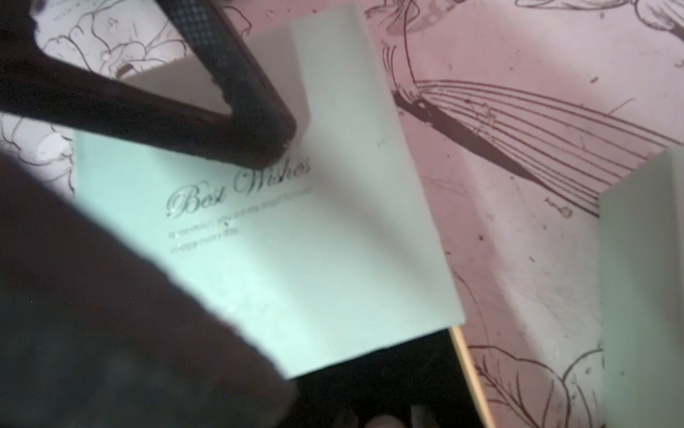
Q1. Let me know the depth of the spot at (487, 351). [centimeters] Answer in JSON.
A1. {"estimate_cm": 10.8}

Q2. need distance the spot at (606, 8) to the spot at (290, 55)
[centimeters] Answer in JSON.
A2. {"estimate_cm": 12.3}

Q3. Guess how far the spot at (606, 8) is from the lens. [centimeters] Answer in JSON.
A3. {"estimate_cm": 13.0}

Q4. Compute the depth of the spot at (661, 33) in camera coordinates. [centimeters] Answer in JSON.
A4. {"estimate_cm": 12.3}

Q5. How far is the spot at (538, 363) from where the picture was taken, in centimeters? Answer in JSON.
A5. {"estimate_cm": 10.4}

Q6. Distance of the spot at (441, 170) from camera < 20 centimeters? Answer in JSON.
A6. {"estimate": true}

